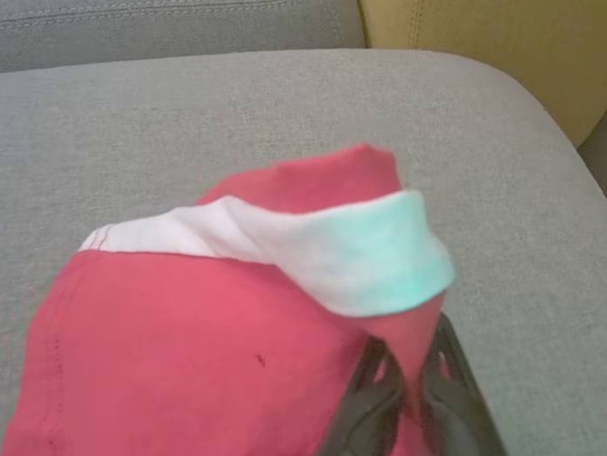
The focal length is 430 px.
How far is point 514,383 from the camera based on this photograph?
17.4 centimetres

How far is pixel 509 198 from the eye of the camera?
0.810 feet

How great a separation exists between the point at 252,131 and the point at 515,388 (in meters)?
0.21

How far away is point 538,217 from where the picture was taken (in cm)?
23.8

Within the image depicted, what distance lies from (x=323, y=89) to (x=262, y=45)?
0.522 ft

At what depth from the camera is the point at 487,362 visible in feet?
0.59

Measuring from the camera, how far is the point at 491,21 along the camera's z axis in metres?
0.39

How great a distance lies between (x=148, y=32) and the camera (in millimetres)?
436

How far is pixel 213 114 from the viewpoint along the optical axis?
0.30 metres

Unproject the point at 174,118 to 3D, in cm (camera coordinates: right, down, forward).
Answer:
(-7.4, -6.4, 29.4)

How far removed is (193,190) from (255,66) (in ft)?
0.43

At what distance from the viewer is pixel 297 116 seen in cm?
29.4

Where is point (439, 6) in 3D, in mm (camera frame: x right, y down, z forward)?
(120, -197, 394)

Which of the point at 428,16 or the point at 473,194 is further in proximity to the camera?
the point at 428,16

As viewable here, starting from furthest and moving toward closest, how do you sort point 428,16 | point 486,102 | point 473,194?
1. point 428,16
2. point 486,102
3. point 473,194

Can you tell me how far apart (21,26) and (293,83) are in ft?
0.84

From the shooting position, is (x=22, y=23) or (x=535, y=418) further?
(x=22, y=23)

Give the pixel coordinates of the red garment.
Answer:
[194,362]
